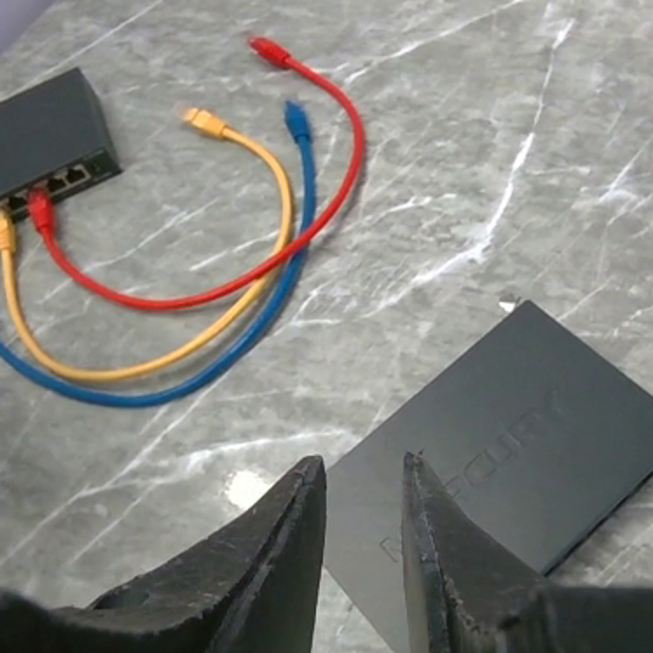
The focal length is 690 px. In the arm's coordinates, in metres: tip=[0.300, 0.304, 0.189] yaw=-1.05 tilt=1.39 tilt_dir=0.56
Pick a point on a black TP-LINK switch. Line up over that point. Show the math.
Black TP-LINK switch: at (44, 138)
Going straight down, the gripper lands at: (460, 625)
Error right in the image ~ -0.269 m
Error up in the image ~ 0.327 m
Image right, in the arm's axes = (cos(yaw), sin(yaw)) = (cos(-1.05), sin(-1.05)) = (0.498, -0.867)
Image up, in the arm's axes = (-sin(yaw), cos(yaw)) = (0.867, 0.498)
Move = error right * image right + error up * image up = -0.269 * (0.498, -0.867) + 0.327 * (0.867, 0.498) = (0.150, 0.396) m
New position = tip + move = (0.300, 0.304) + (0.150, 0.396) = (0.450, 0.700) m
Length of the move = sqrt(0.150**2 + 0.396**2) = 0.423 m
Lined up to begin with (within 0.02 m)? 0.423 >= 0.02, so no
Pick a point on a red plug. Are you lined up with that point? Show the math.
Red plug: at (269, 51)
Going straight down, the gripper lands at: (460, 625)
Error right in the image ~ -0.115 m
Error up in the image ~ 0.397 m
Image right, in the arm's axes = (cos(yaw), sin(yaw)) = (cos(-1.05), sin(-1.05)) = (0.498, -0.867)
Image up, in the arm's axes = (-sin(yaw), cos(yaw)) = (0.867, 0.498)
Move = error right * image right + error up * image up = -0.115 * (0.498, -0.867) + 0.397 * (0.867, 0.498) = (0.287, 0.297) m
New position = tip + move = (0.300, 0.304) + (0.287, 0.297) = (0.587, 0.601) m
Length of the move = sqrt(0.287**2 + 0.297**2) = 0.413 m
Lined up (within 0.02 m)? 0.413 >= 0.02, so no
